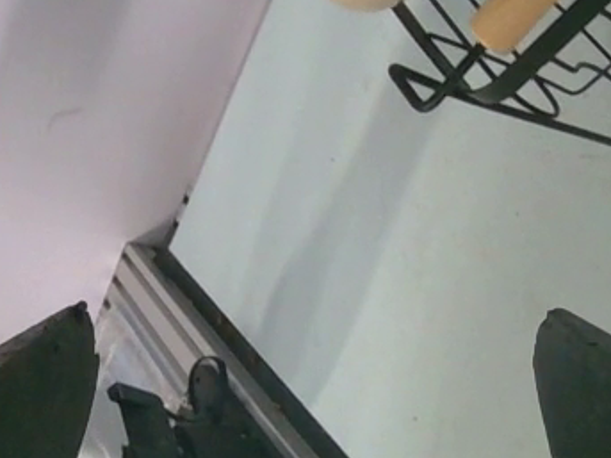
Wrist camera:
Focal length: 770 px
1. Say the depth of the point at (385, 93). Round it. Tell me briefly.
The camera is separated from the point at (385, 93) by 58 centimetres.
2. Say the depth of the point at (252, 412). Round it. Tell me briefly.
The camera is separated from the point at (252, 412) by 63 centimetres.
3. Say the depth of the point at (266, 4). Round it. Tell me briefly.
The camera is separated from the point at (266, 4) by 74 centimetres.
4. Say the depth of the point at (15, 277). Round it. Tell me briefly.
The camera is separated from the point at (15, 277) by 79 centimetres.
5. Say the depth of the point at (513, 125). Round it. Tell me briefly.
The camera is separated from the point at (513, 125) by 48 centimetres.
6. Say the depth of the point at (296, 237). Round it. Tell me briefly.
The camera is separated from the point at (296, 237) by 63 centimetres.
